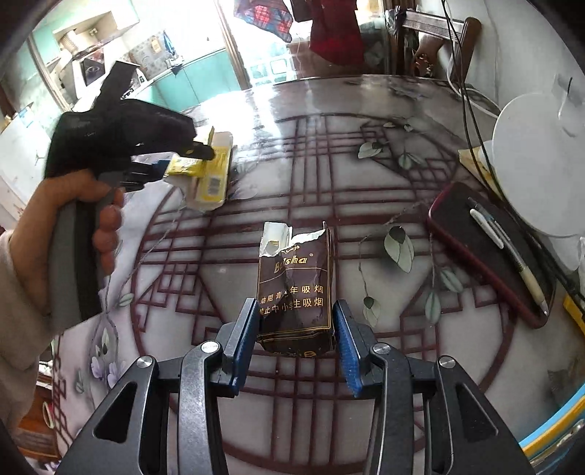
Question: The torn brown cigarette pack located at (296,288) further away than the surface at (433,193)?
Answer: nope

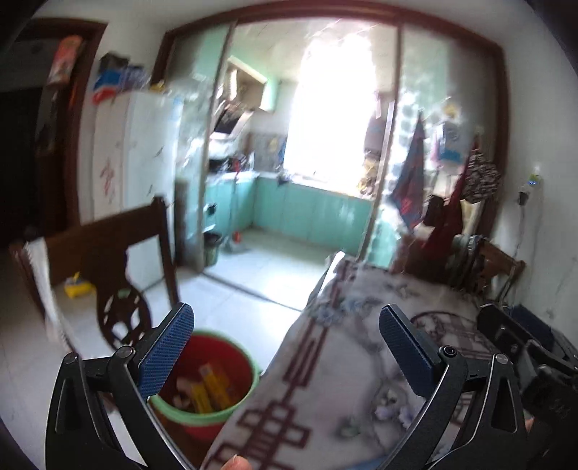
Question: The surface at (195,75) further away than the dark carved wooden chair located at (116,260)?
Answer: yep

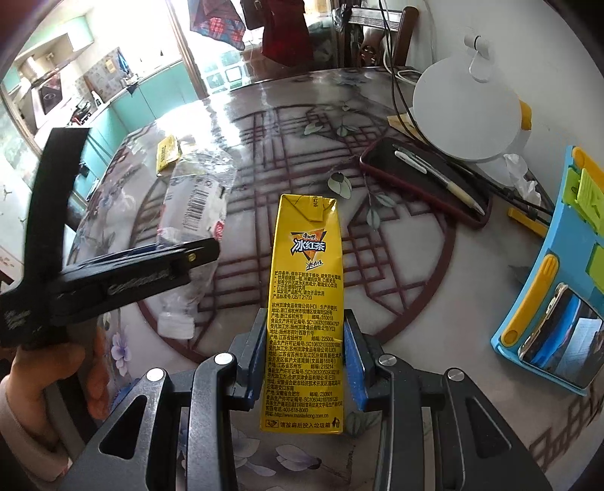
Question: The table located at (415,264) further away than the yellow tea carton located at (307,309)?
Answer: yep

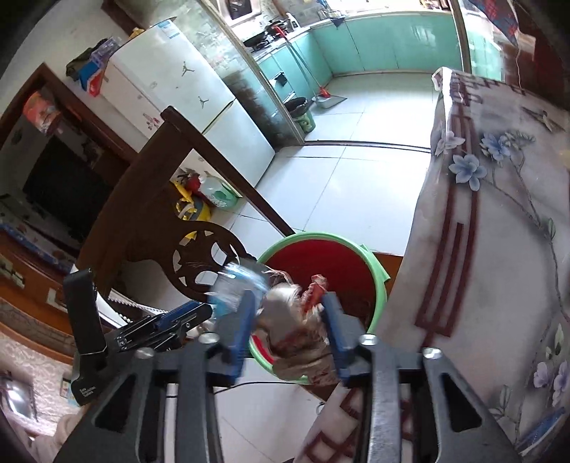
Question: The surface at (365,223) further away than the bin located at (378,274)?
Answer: yep

